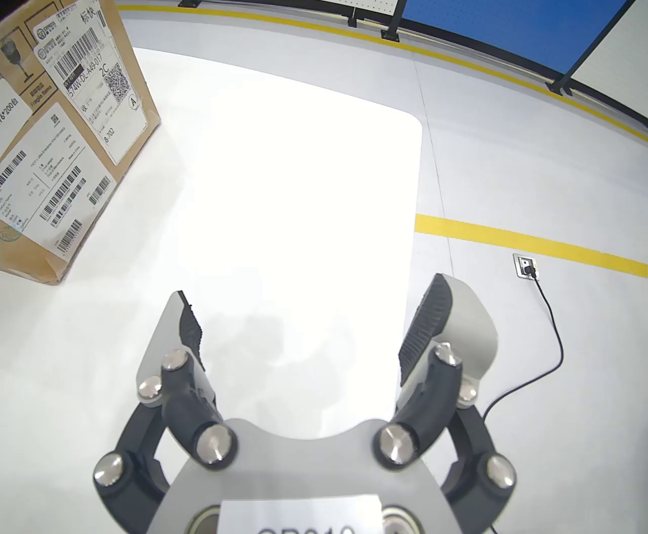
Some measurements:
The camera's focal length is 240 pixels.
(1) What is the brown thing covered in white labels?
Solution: Box
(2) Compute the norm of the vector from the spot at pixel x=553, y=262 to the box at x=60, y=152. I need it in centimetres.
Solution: 160.1
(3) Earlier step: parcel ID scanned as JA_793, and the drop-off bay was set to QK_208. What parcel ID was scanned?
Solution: The scanned parcel ID was JA_793.
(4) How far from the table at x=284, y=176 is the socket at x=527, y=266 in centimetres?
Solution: 123.8
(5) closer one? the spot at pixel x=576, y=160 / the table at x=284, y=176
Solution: table at x=284, y=176
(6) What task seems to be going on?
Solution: The open gripper is held over a mostly empty white surface, perhaps getting ready to handle a package.
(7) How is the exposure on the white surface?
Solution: Very bright, overexposed
